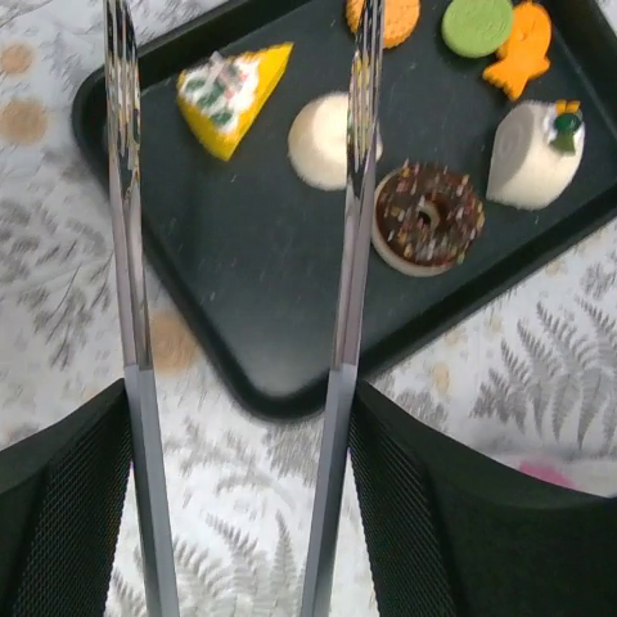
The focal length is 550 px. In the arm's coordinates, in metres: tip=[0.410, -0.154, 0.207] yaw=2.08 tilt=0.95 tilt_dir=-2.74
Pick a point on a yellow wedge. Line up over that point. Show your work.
Yellow wedge: at (232, 97)
Going straight down, the gripper lands at: (200, 367)
Gap right in the image ~ 0.014 m
Gap up in the image ~ 0.154 m
Image right, in the arm's axes = (cos(yaw), sin(yaw)) = (cos(2.08), sin(2.08)) = (-0.487, 0.873)
Image up, in the arm's axes = (-sin(yaw), cos(yaw)) = (-0.873, -0.487)
Move = gap right * image right + gap up * image up = 0.014 * (-0.487, 0.873) + 0.154 * (-0.873, -0.487) = (-0.141, -0.063) m
Goal = tip + move = (0.410, -0.154) + (-0.141, -0.063) = (0.269, -0.217) m
Distance to move = sqrt((-0.141)**2 + (-0.063)**2) = 0.154 m
Lined up before the move (within 0.02 m)? 0.154 >= 0.02, so no
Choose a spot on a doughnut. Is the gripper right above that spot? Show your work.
Doughnut: at (427, 216)
Going straight down, the gripper lands at: (200, 367)
Gap right in the image ~ 0.142 m
Gap up in the image ~ 0.097 m
Image right, in the arm's axes = (cos(yaw), sin(yaw)) = (cos(2.08), sin(2.08)) = (-0.487, 0.873)
Image up, in the arm's axes = (-sin(yaw), cos(yaw)) = (-0.873, -0.487)
Move = gap right * image right + gap up * image up = 0.142 * (-0.487, 0.873) + 0.097 * (-0.873, -0.487) = (-0.154, 0.077) m
Goal = tip + move = (0.410, -0.154) + (-0.154, 0.077) = (0.256, -0.077) m
Distance to move = sqrt((-0.154)**2 + 0.077**2) = 0.172 m
Lined up (within 0.02 m)? 0.172 >= 0.02, so no
